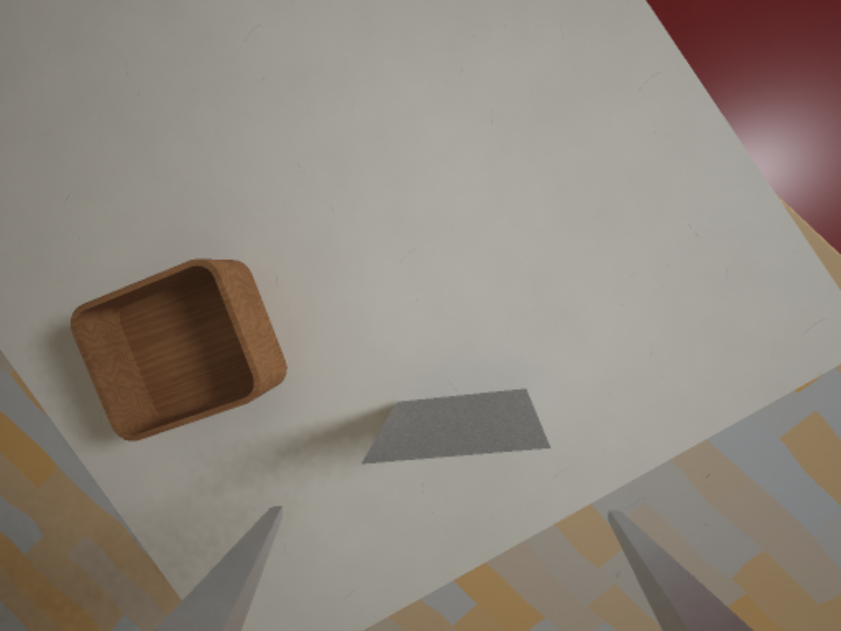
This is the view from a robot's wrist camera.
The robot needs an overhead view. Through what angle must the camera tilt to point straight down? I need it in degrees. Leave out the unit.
10

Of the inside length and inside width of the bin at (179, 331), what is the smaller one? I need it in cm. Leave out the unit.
7.8

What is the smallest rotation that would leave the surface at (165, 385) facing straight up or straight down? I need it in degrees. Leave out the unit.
0

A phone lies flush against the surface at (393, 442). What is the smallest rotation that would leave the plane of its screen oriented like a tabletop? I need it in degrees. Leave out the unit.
90

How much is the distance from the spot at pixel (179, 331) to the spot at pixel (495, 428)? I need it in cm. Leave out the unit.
20.8

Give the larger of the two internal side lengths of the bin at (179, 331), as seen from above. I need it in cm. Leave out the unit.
9.3

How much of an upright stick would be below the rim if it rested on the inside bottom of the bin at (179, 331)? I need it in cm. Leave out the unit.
3.1

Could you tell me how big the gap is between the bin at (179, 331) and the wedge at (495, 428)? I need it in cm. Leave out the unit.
7.3

